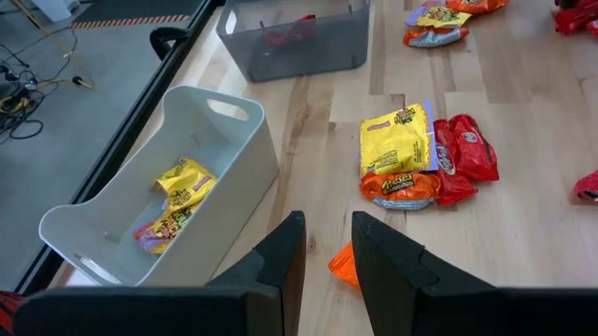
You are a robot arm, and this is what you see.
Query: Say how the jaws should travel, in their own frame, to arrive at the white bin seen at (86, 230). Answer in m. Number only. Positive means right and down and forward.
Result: -0.221, +0.099, +0.158
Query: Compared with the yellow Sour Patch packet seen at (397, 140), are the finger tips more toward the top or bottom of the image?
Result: bottom
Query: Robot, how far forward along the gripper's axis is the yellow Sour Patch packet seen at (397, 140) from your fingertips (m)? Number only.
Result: 0.192
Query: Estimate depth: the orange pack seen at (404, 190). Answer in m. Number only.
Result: 0.273
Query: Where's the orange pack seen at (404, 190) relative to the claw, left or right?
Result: right
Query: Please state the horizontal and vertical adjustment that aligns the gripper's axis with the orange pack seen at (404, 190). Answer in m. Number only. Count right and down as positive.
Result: +0.082, +0.055
